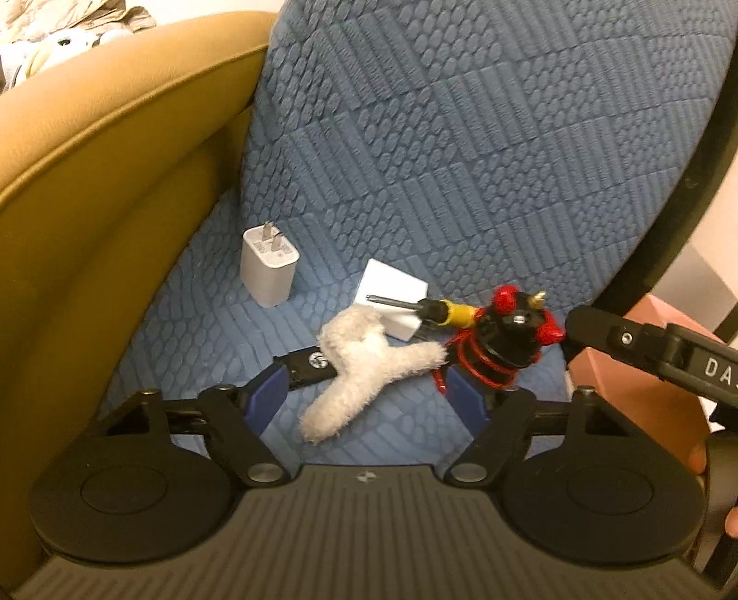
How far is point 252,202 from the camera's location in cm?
24.6

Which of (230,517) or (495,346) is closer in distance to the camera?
(230,517)

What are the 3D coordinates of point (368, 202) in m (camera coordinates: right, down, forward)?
(-0.002, -0.067, 0.258)

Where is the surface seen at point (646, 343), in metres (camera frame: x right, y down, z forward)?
(0.136, 0.025, 0.130)

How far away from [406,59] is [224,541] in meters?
0.25

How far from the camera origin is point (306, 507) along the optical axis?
51 mm

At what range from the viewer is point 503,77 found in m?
0.19

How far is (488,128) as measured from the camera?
218 mm

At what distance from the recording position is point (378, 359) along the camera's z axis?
20.5cm

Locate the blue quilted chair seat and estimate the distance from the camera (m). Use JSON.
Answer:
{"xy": [194, 296], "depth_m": 0.222}

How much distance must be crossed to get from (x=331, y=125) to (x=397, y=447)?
22.0cm

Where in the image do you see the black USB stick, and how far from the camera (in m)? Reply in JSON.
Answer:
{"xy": [310, 363], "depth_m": 0.222}

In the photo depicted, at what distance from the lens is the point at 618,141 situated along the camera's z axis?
0.671 ft

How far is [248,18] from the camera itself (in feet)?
0.65

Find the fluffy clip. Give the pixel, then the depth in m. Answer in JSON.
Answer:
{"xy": [365, 365], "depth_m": 0.199}

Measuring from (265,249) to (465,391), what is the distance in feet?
0.55

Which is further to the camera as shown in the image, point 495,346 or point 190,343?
point 495,346

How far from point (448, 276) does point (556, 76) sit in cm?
18.9

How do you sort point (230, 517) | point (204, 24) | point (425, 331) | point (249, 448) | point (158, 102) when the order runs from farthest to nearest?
point (425, 331)
point (204, 24)
point (158, 102)
point (249, 448)
point (230, 517)

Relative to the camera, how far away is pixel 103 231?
0.12 m
